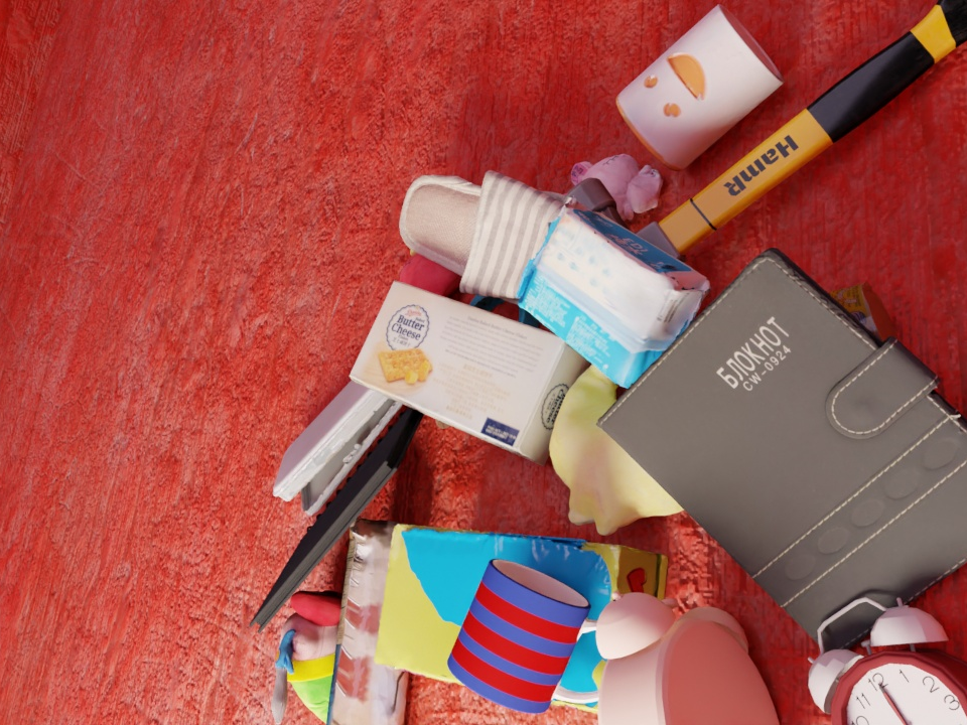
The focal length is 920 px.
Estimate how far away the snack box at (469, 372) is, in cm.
83.5
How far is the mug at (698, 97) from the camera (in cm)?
74.0
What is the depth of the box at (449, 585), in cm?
72.0
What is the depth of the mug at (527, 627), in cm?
62.1
